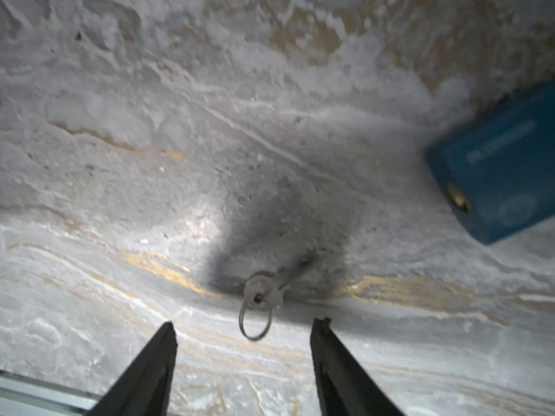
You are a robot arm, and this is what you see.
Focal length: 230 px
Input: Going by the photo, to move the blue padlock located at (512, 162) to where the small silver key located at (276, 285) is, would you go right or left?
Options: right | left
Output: left
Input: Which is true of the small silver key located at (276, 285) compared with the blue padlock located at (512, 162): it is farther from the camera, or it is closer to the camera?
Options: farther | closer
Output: farther
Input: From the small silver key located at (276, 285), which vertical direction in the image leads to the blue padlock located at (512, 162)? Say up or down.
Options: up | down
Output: up
